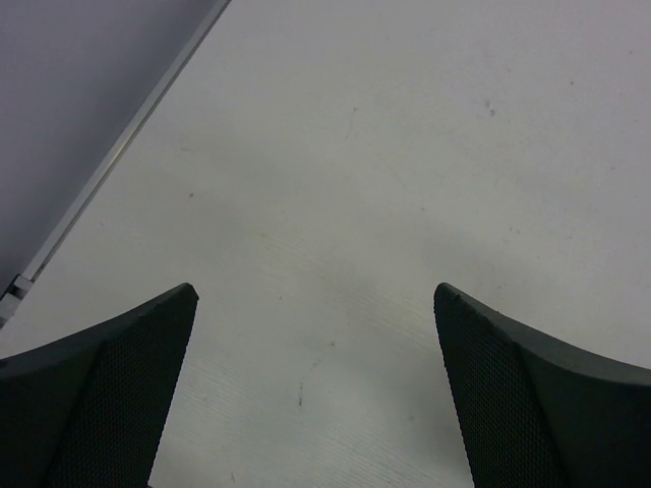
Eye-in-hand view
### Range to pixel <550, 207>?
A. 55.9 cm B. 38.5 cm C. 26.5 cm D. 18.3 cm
B.

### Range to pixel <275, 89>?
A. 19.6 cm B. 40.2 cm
B.

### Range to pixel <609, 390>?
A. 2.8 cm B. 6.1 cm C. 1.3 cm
B.

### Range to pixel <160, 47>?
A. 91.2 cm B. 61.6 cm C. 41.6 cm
C.

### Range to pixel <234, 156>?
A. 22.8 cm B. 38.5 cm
B.

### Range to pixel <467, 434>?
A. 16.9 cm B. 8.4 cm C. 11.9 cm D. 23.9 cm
C.

